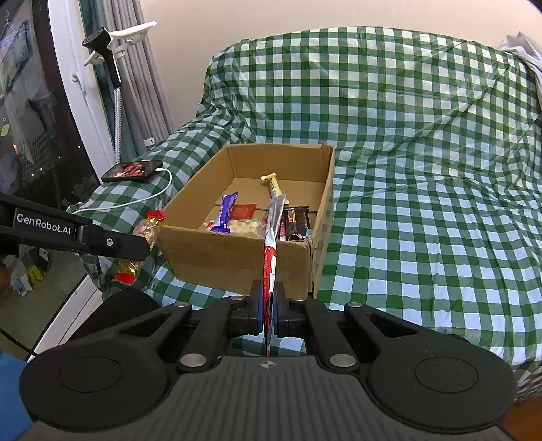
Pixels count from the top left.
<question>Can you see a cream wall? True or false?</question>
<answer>True.</answer>
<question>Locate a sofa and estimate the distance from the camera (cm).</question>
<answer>[423, 142], 63.2 cm</answer>
